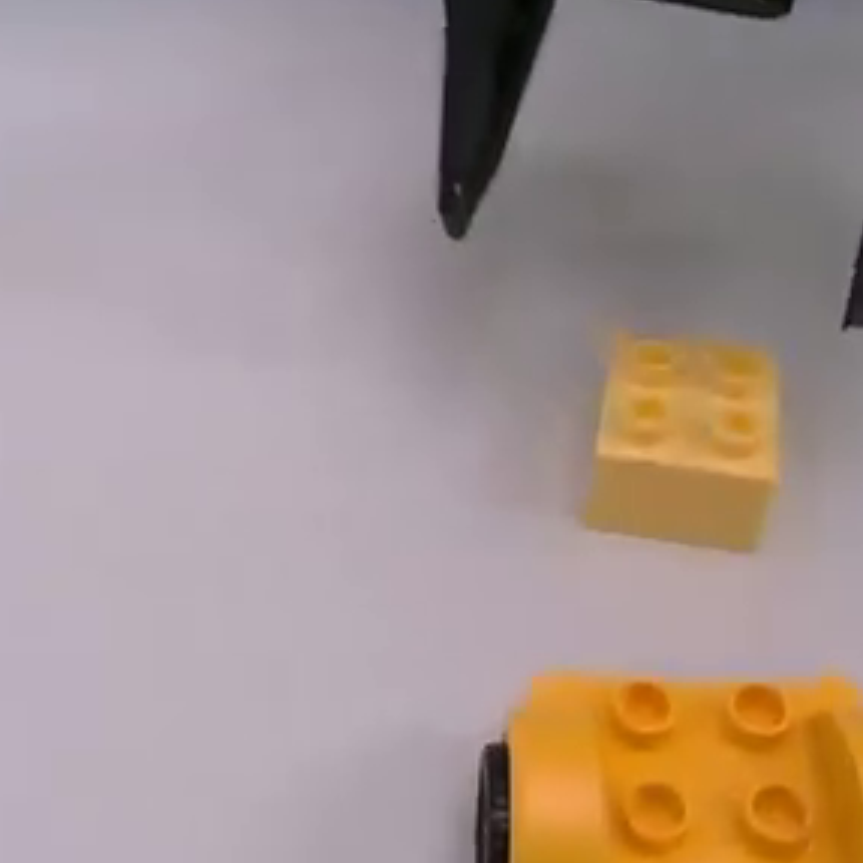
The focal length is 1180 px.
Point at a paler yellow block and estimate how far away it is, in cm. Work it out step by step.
Pixel: (687, 434)
Opposite edges: (598, 426), (776, 455)
Size in pixels = √((776 − 598)² + (455 − 426)²) = 180 px
True size ≈ 3.2 cm
Distance from the camera = focal length × true size ÷ size in pixels = 1180 × 3.2 ÷ 180 = 21.0 cm
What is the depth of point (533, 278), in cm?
27.7
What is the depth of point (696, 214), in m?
0.299
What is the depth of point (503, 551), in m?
0.217
